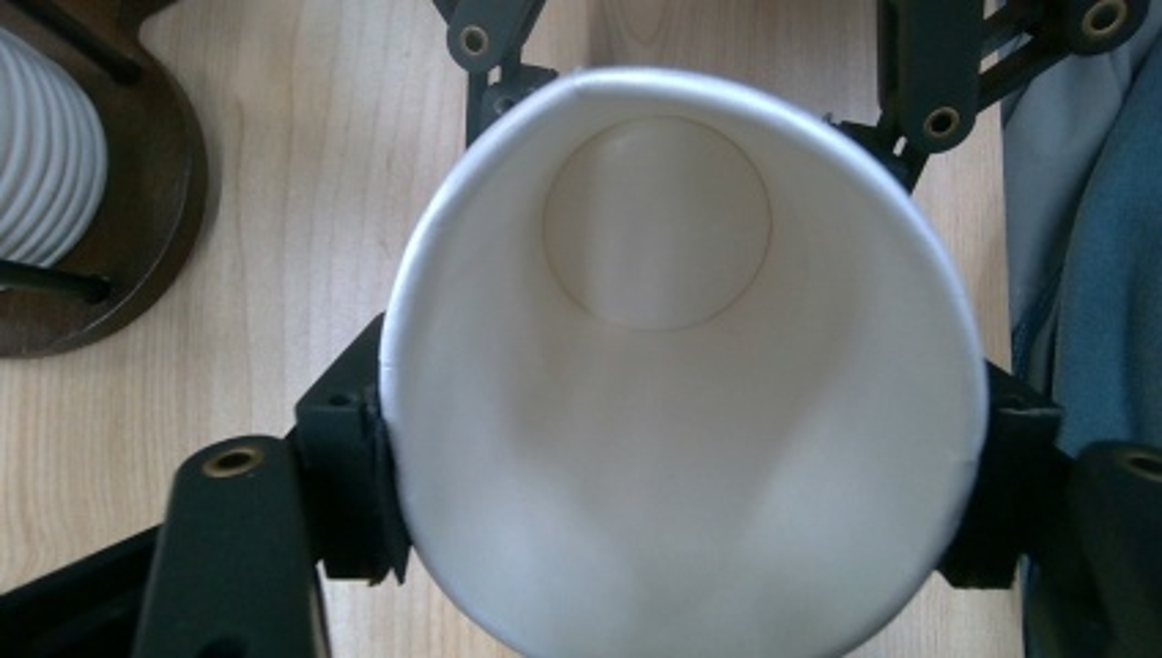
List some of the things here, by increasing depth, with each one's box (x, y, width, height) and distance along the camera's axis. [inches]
- white plate: [381, 69, 606, 589], 4.3 in
- blue fabric: [1052, 41, 110, 414], 6.7 in
- blue fabric: [1003, 0, 159, 395], 7.8 in

